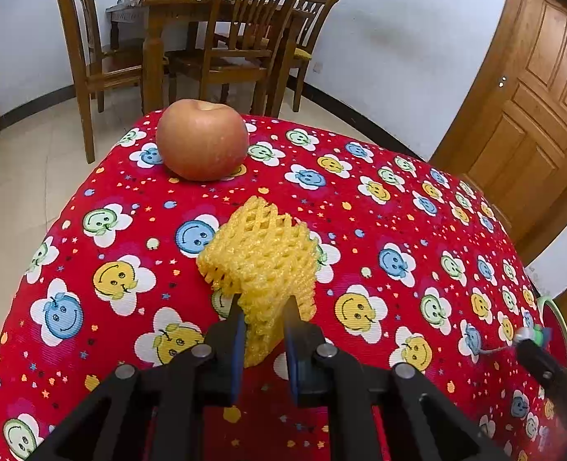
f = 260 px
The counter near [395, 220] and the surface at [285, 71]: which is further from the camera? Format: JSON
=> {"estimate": "surface at [285, 71]"}
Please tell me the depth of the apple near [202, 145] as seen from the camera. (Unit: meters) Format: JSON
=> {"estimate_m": 0.169}
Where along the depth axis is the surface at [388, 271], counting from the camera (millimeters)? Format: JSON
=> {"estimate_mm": 180}
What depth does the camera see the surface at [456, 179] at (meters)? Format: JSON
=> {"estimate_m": 0.348}
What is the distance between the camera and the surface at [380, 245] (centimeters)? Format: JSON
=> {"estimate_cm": 19.6}
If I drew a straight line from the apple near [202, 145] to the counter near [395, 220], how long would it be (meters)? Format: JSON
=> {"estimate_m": 0.178}
